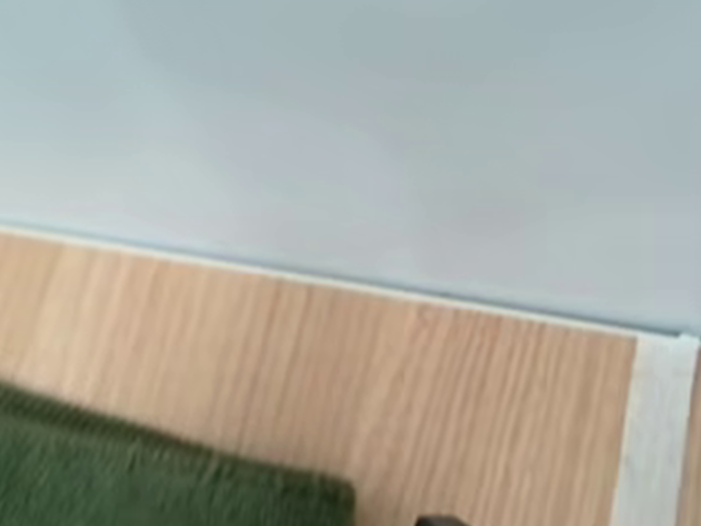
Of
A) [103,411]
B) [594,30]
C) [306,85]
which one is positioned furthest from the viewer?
[103,411]

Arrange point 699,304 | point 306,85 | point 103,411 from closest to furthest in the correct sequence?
point 306,85, point 699,304, point 103,411

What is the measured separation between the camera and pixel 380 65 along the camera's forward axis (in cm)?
12.5

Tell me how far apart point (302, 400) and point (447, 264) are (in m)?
0.044

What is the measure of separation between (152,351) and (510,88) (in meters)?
0.111

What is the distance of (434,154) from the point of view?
14.3cm

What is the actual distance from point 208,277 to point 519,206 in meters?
0.083

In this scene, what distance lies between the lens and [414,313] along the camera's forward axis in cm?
19.6

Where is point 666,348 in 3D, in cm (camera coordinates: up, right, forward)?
(-1.8, 6.5, 18.6)

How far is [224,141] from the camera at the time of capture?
0.154m

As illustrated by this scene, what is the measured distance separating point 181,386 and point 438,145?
89mm

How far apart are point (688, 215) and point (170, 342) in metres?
0.114

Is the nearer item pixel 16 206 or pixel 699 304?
pixel 699 304

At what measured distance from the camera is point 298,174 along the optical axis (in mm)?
159

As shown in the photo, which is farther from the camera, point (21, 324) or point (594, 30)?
point (21, 324)

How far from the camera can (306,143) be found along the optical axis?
149mm

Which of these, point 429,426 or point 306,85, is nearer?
point 306,85

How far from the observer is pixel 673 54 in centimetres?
11.0

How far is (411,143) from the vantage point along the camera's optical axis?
14.2 centimetres

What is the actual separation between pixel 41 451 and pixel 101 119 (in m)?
0.081

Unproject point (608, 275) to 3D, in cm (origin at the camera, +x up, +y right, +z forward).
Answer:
(-0.3, 4.8, 16.8)

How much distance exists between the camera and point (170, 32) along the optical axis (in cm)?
12.7

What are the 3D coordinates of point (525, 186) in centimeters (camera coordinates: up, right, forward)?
(1.2, 2.8, 14.6)
